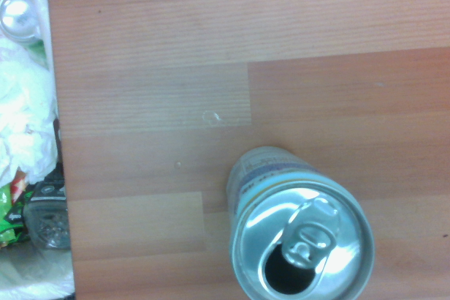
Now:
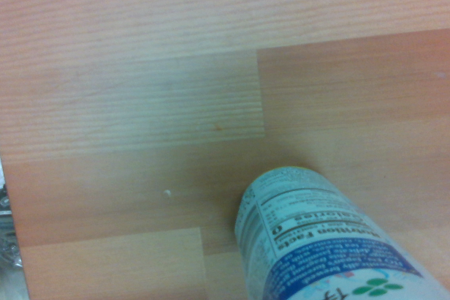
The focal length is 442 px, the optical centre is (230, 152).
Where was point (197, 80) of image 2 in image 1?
[204, 82]
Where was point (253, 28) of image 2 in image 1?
[245, 48]
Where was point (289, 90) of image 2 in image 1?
[270, 92]
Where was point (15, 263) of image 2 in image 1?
[48, 243]
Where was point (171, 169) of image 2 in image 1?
[182, 146]
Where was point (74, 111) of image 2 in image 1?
[115, 101]
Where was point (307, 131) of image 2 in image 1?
[282, 122]
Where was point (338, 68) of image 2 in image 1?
[305, 77]
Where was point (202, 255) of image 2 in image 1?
[202, 213]
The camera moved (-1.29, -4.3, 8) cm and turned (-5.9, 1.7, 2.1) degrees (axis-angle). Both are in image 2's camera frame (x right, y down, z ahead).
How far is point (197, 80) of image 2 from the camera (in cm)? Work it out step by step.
Match in image 1: (204, 82)
Lens distortion: small
Without the rotation = (204, 82) rotated by (5.9, -1.7, -2.1) degrees = (187, 35)
Shift in y = 35 - 80 = -45 px
Pixels from centre = 35 - 152 = -117 px
Depth = (focal length * move down - pixels from centre * move ahead) / shift = (442 * (-4.3) - (-117) * 8) / (-45) = (-1900.6 - (-936)) / (-45) = -964.6 / (-45) = 21.4 cm
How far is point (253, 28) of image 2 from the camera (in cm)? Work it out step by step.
Match in image 1: (245, 48)
Lens distortion: small
Without the rotation = (245, 48) rotated by (5.9, -1.7, -2.1) degrees = (227, -2)
Shift in y = -2 - 28 = -30 px
Pixels from centre = -2 - 152 = -154 px
Depth = (focal length * move down - pixels from centre * move ahead) / shift = (442 * (-4.3) - (-154) * 8) / (-30) = (-1900.6 - (-1232)) / (-30) = -668.6 / (-30) = 22.3 cm
